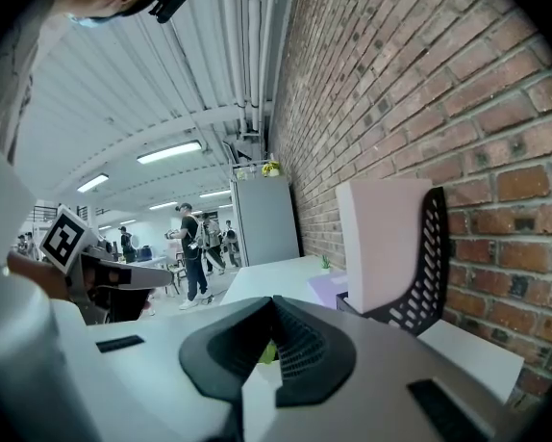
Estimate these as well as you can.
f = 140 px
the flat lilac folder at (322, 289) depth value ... 0.46 meters
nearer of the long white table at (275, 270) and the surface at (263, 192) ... the long white table at (275, 270)
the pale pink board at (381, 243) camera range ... 0.20 meters
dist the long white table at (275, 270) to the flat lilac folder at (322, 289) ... 0.51 meters
